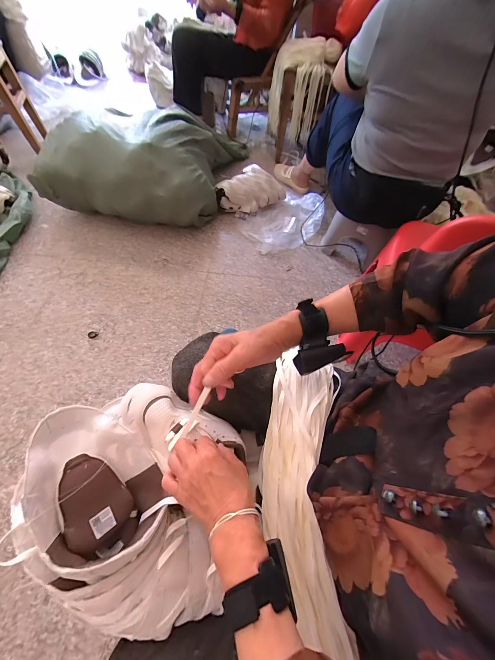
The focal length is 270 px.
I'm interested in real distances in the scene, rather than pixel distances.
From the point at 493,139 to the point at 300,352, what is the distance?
1693mm

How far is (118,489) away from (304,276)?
0.984 m

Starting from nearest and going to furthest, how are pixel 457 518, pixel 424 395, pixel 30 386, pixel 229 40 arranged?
1. pixel 457 518
2. pixel 424 395
3. pixel 30 386
4. pixel 229 40

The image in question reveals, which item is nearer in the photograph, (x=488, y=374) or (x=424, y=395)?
(x=488, y=374)

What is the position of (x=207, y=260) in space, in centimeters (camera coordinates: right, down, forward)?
(-17.1, -29.7, 114.3)

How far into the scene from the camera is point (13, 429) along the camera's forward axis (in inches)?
30.80

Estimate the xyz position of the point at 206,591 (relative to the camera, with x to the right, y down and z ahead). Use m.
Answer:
(-0.051, 0.331, 0.336)

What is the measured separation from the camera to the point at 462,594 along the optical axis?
15.9cm

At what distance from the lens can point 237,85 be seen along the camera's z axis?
1559 millimetres

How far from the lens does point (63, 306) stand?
100.4cm

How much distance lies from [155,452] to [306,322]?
0.954 feet

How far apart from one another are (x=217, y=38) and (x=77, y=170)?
122.3 centimetres

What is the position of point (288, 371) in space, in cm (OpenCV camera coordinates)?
(6.8, 6.9, 44.1)

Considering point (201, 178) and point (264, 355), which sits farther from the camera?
point (201, 178)

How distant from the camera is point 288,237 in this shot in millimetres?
1227

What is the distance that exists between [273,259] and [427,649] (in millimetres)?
1129

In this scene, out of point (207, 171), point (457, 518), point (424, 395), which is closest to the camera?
point (457, 518)

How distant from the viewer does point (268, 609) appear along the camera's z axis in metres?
0.228

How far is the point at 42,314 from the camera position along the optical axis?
985mm

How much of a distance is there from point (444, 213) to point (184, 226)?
1.117 m

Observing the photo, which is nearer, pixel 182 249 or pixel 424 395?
pixel 424 395

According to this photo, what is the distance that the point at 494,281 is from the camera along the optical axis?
23.2 cm

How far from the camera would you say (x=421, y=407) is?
241 mm
